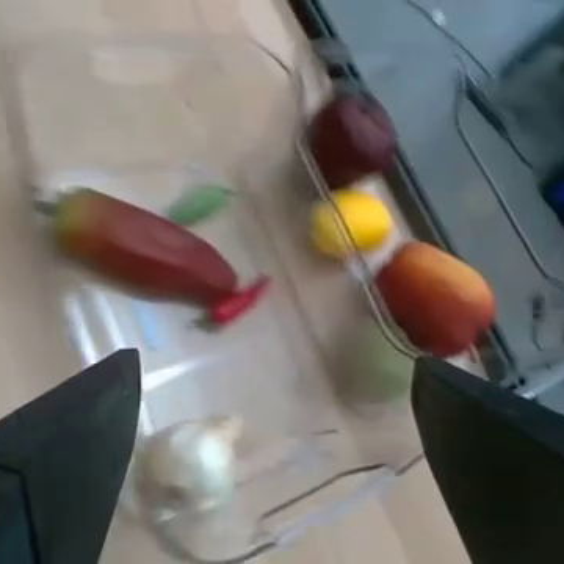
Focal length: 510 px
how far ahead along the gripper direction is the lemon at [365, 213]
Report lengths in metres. About 0.277 m along the axis.
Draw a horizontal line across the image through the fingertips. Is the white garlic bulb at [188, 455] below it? Yes.
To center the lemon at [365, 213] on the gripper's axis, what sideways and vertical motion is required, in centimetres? In the tool frame, pointing the fingers straight at the lemon at [365, 213] calls for a shift of 8.6 cm to the right and 2.7 cm down.
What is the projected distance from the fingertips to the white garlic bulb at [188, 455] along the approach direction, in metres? Looks like 0.124 m.
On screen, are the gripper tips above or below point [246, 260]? In the photo, the gripper tips are below point [246, 260].
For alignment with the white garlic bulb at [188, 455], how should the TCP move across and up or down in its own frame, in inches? Shift 1.4 in to the left and 4.8 in down.
